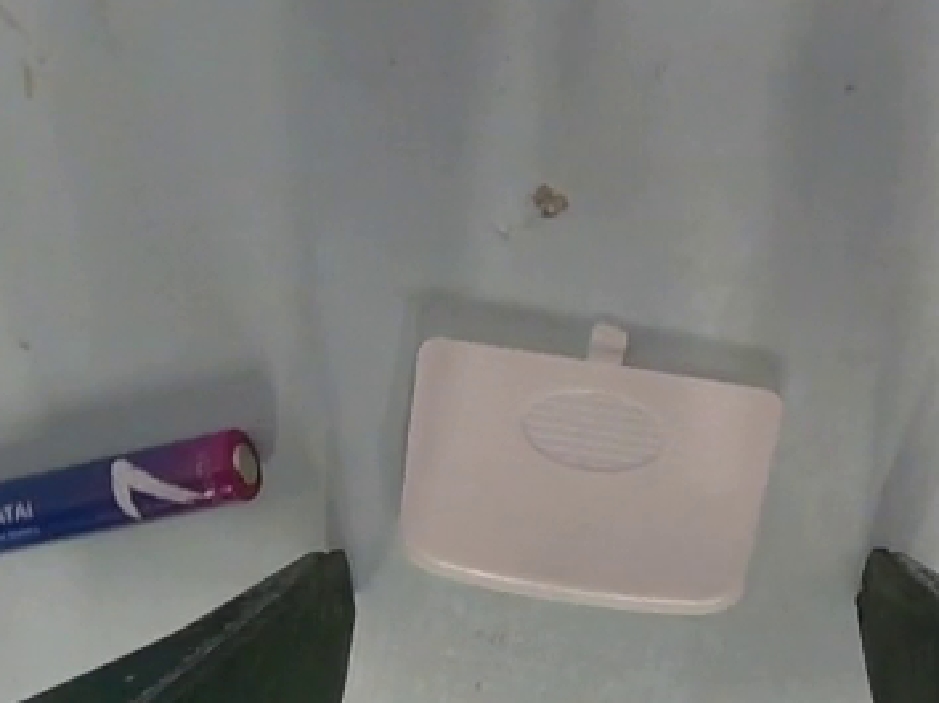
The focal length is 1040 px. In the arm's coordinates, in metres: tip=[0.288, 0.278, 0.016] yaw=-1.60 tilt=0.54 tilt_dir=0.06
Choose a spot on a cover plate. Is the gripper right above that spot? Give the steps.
Cover plate: at (595, 476)
Where the gripper would land: (603, 569)
Error right in the picture ~ -0.001 m
Error up in the picture ~ 0.014 m
Picture right, in the arm's axes = (cos(yaw), sin(yaw)) = (cos(-1.60), sin(-1.60)) = (-0.029, -1.000)
Picture up, in the arm's axes = (-sin(yaw), cos(yaw)) = (1.000, -0.029)
Move = error right * picture right + error up * picture up = -0.001 * (-0.029, -1.000) + 0.014 * (1.000, -0.029) = (0.014, 0.001) m
Goal = tip + move = (0.288, 0.278) + (0.014, 0.001) = (0.302, 0.279) m
Distance to move = sqrt(0.014**2 + 0.001**2) = 0.014 m
Lined up (within 0.02 m)? 0.014 < 0.02, so yes
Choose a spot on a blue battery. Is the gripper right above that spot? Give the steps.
Blue battery: at (102, 492)
Where the gripper would land: (603, 569)
Error right in the picture ~ -0.066 m
Error up in the picture ~ 0.016 m
Picture right, in the arm's axes = (cos(yaw), sin(yaw)) = (cos(-1.60), sin(-1.60)) = (-0.029, -1.000)
Picture up, in the arm's axes = (-sin(yaw), cos(yaw)) = (1.000, -0.029)
Move = error right * picture right + error up * picture up = -0.066 * (-0.029, -1.000) + 0.016 * (1.000, -0.029) = (0.018, 0.066) m
Goal = tip + move = (0.288, 0.278) + (0.018, 0.066) = (0.306, 0.344) m
Distance to move = sqrt(0.018**2 + 0.066**2) = 0.068 m
Lined up (within 0.02 m)? 0.068 >= 0.02, so no
